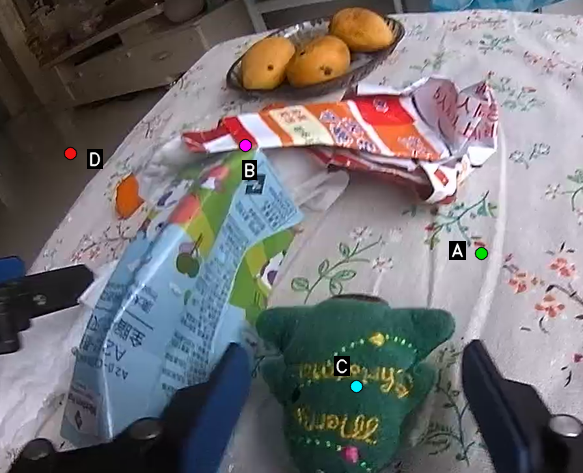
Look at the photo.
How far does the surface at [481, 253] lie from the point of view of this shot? about 14.8 cm
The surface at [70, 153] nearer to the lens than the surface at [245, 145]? no
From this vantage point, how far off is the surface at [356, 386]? about 10.4 cm
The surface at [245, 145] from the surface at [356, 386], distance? about 10.2 cm
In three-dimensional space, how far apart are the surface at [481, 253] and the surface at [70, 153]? about 216.6 cm
